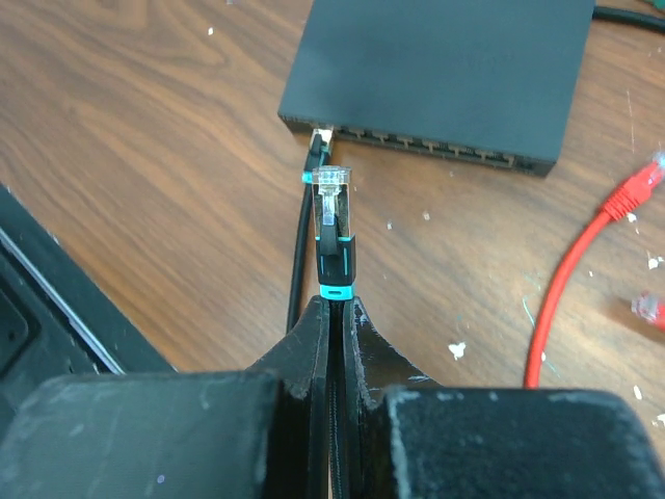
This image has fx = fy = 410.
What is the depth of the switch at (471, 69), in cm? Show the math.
Real span ~ 15.7 cm
Endpoints: (302, 38), (575, 89)
Span in the image = sqrt((575 - 302)**2 + (89 - 38)**2) = 278 px
Distance = focal length * real span / span in the image = 410 * 15.7 / 278 = 23.2 cm
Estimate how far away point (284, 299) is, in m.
0.251
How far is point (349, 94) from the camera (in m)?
0.236
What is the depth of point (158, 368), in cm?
26.5
